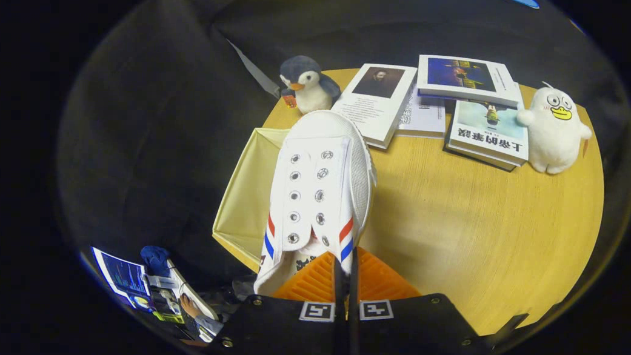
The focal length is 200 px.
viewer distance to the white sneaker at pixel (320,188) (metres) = 0.13
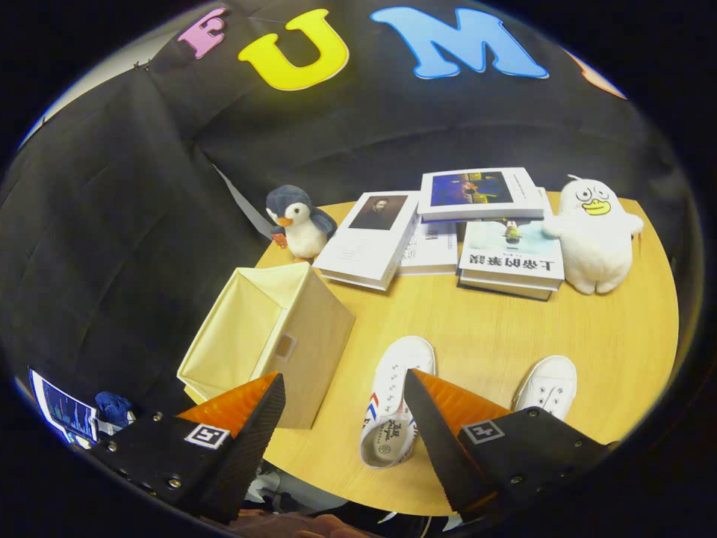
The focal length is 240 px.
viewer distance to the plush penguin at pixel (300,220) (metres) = 0.53
